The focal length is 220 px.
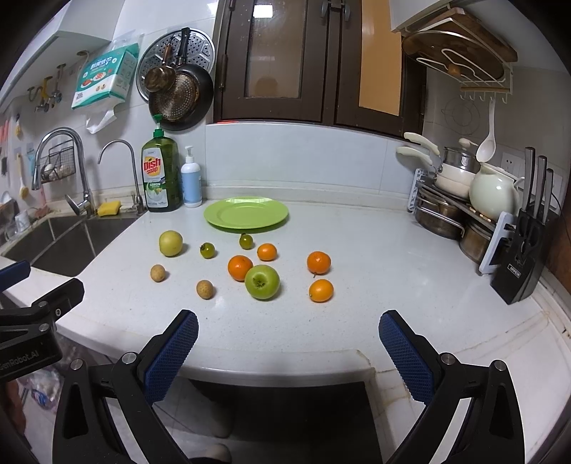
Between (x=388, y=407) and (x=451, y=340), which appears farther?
(x=451, y=340)

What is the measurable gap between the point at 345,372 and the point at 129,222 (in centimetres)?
72.5

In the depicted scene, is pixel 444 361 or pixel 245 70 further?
pixel 245 70

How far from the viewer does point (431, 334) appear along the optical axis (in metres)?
0.253

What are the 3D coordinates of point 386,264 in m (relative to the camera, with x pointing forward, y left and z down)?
(0.416, -0.199, 0.040)

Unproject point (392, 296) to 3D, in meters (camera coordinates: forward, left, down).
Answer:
(0.331, -0.174, 0.086)

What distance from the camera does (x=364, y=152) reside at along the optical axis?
0.636 metres

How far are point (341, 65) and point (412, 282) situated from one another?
2.267 ft

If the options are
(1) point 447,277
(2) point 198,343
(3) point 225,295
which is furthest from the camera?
(1) point 447,277

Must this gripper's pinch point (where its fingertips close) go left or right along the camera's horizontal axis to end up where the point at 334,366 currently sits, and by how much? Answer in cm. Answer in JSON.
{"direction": "right", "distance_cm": 5.2}

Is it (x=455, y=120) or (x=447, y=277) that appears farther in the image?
(x=455, y=120)

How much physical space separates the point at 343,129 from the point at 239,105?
34.9cm

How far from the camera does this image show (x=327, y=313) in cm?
29.6

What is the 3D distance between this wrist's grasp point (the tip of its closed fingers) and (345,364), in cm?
15.3

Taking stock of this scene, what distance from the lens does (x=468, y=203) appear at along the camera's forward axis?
455 millimetres

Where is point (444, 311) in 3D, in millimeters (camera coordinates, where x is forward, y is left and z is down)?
(292, -263, 114)

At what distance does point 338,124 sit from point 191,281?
648 mm

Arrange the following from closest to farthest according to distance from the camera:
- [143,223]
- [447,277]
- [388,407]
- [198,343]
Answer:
1. [388,407]
2. [198,343]
3. [447,277]
4. [143,223]

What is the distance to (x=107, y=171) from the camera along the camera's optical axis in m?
0.606

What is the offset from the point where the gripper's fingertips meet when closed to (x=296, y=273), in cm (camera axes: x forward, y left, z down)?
(24.6, -1.2, 1.3)

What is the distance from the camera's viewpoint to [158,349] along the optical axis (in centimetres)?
7.0

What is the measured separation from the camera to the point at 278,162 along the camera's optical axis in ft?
2.138

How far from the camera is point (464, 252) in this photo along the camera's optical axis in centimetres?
47.2

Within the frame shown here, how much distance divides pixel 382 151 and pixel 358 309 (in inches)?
21.97

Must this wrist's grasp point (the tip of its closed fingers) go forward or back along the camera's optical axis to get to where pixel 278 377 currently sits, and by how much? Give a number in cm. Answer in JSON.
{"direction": "forward", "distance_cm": 8.0}

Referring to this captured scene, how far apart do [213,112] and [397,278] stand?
0.716 metres

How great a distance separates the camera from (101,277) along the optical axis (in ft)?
1.003
